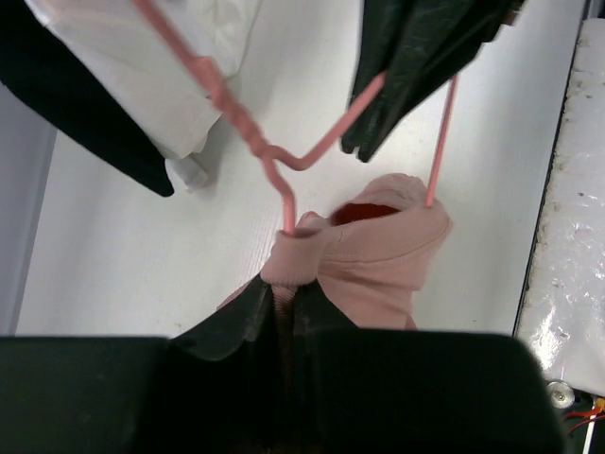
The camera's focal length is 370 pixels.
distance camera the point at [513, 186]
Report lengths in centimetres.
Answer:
42.3 cm
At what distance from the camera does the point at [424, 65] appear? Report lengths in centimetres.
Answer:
14.3 cm
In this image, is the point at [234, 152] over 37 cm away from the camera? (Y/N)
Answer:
Y
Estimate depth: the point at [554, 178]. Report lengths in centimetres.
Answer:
41.1 cm
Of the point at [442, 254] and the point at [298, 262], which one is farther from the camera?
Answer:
the point at [442, 254]
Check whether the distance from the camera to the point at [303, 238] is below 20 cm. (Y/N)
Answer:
Y
